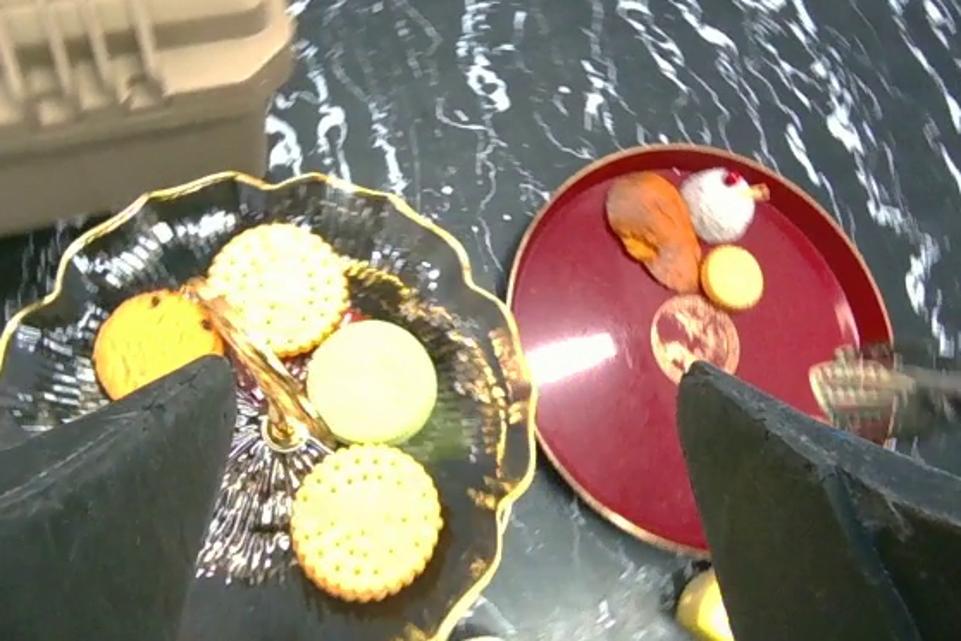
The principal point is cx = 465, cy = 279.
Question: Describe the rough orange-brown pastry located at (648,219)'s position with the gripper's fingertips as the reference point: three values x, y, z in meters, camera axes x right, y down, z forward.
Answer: 0.139, -0.062, 0.407

